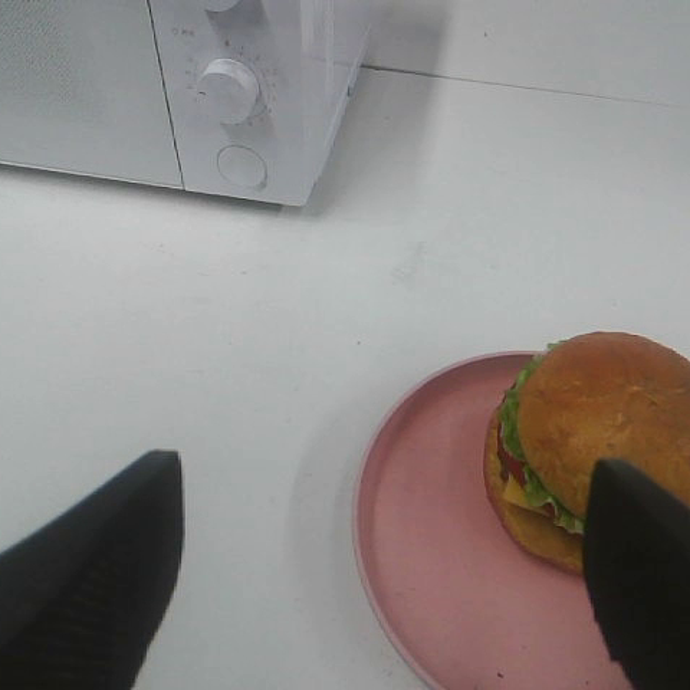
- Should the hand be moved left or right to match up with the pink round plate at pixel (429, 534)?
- Right.
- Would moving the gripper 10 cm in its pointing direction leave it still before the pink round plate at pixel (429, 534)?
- Yes.
